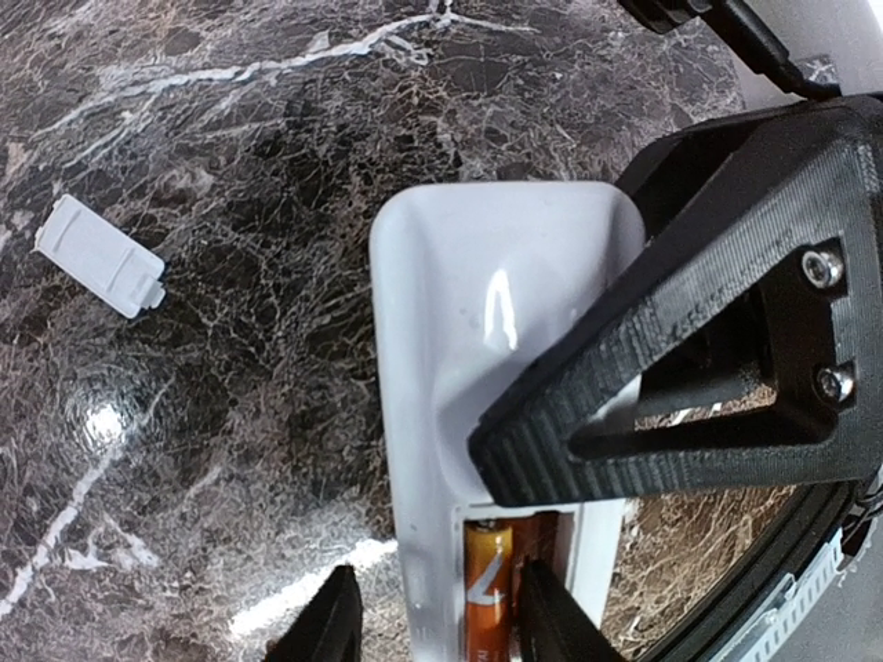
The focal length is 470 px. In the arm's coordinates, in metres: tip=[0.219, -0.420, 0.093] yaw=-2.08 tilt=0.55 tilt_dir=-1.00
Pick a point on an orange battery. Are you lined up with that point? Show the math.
Orange battery: pixel (489, 538)
Spot straight below the gripper: (441, 583)
Gap right in the picture ≈ 0.006 m
Gap up in the picture ≈ 0.014 m
Picture right, in the arm's axes = (cos(yaw), sin(yaw)) = (cos(-2.08), sin(-2.08)) = (-0.487, -0.873)
Picture up, in the arm's axes = (-sin(yaw), cos(yaw)) = (0.873, -0.487)
Move = gap right × picture right + gap up × picture up = 0.006 × (-0.487, -0.873) + 0.014 × (0.873, -0.487) = (0.009, -0.012) m
New position = tip + move = (0.219, -0.420) + (0.009, -0.012) = (0.228, -0.432) m
Length of the move = √(0.009² + (-0.012)²) = 0.015 m
Lined up (within 0.02 m)? 0.015 < 0.02, so yes
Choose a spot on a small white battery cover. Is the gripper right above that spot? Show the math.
Small white battery cover: pixel (120, 272)
Spot straight below the gripper: (441, 583)
Gap right in the picture ≈ -0.095 m
Gap up in the picture ≈ 0.081 m
Picture right, in the arm's axes = (cos(yaw), sin(yaw)) = (cos(-2.08), sin(-2.08)) = (-0.487, -0.873)
Picture up, in the arm's axes = (-sin(yaw), cos(yaw)) = (0.873, -0.487)
Move = gap right × picture right + gap up × picture up = -0.095 × (-0.487, -0.873) + 0.081 × (0.873, -0.487) = (0.117, 0.043) m
New position = tip + move = (0.219, -0.420) + (0.117, 0.043) = (0.336, -0.377) m
Length of the move = √(0.117² + 0.043²) = 0.125 m
Lined up (within 0.02 m)? 0.125 ≥ 0.02, so no
